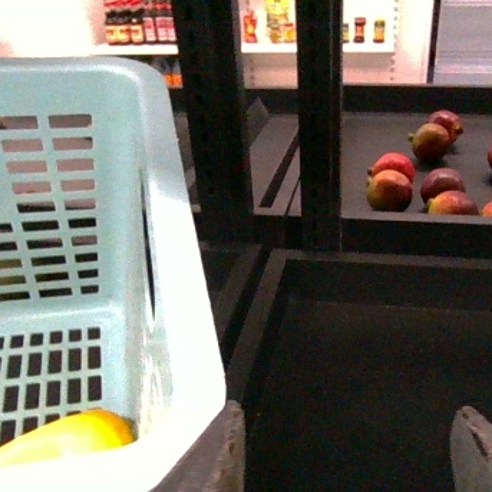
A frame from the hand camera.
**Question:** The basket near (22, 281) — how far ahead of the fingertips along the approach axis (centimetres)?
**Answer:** Estimated 30.0 centimetres.

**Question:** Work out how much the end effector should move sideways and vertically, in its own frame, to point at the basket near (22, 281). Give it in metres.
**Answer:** Move 0.218 metres left and 0.135 metres down.

